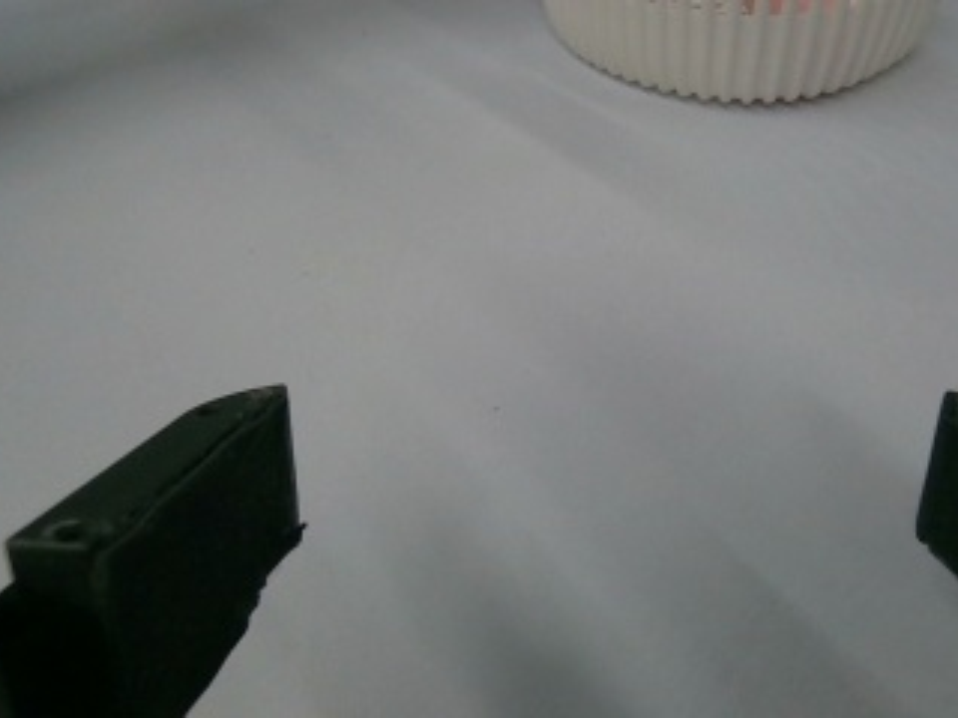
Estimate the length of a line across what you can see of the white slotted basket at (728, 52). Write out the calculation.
True size ≈ 11.3 cm
Edge pixels: (576, 52), (908, 52)
Size in pixels = 908 - 576 = 332 px
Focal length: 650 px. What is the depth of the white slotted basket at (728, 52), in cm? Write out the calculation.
Depth = focal length * true size / size in pixels = 650 * 11.3 / 332 = 22.1 cm
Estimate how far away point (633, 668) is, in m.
0.117
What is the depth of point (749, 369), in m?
0.155
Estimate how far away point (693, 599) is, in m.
0.123
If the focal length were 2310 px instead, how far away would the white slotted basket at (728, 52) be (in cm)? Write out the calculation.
Depth = focal length * true size / size in pixels = 2310 * 11.3 / 332 = 78.6 cm
